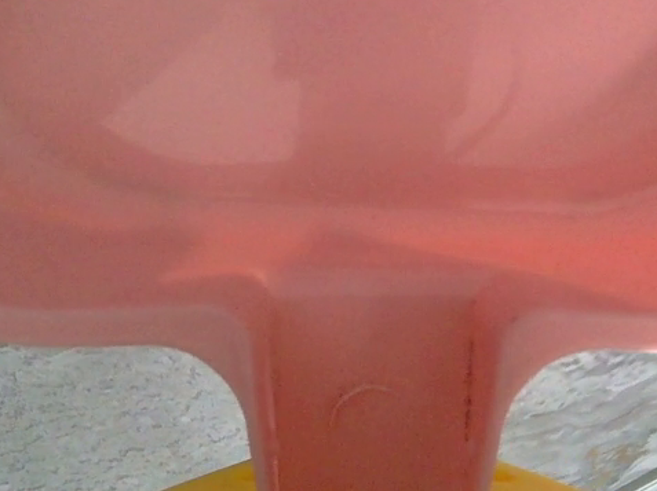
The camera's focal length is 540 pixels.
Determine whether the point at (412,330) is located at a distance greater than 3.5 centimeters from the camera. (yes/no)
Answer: Yes.
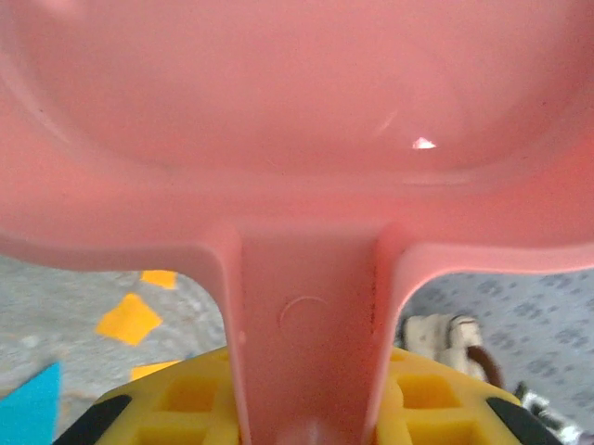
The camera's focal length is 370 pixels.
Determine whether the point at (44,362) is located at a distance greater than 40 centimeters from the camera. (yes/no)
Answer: No.
